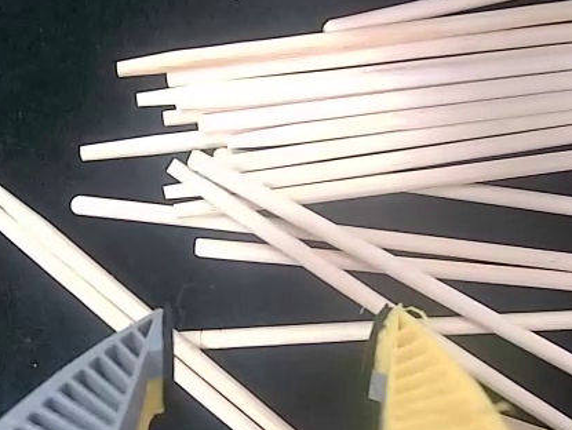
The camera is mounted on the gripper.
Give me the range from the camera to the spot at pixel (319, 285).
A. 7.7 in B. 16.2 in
A.
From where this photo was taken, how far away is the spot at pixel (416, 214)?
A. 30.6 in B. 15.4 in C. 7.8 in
C.
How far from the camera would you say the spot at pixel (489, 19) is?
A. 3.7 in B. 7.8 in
B.
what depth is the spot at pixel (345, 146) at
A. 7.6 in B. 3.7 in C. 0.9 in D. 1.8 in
A.
